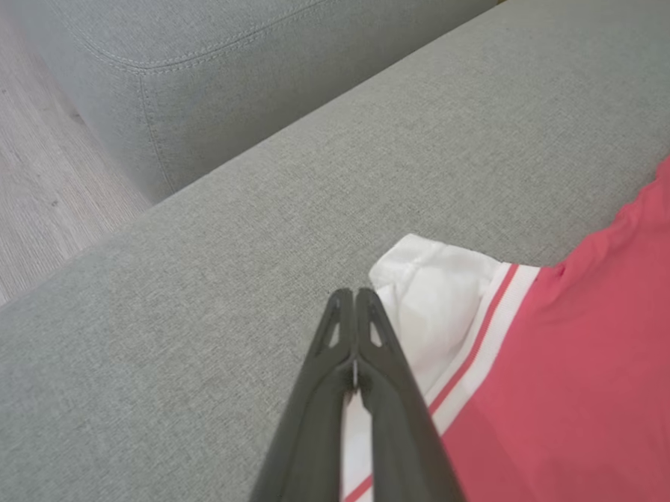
(1) am i right that point <339, 158> is further from camera than point <125, 134>
Solution: no
(2) I'd like to know the distance between point <339, 158> and point <24, 150>. I need it in meters. Just the number.
Solution: 0.743
(3) Guess how far point <24, 150> is from the lens. I need it in meters. Just the number.
Solution: 0.689
(4) I'd like the distance from the camera to point <244, 458>. I need it in meters. Just the number.
Solution: 0.160
(5) How far back from the lens is point <656, 278>? I need it in meters. Just the number.
Solution: 0.193
(6) From the camera, how far is point <508, 40>? I need it in meters. Just the number.
Solution: 0.298
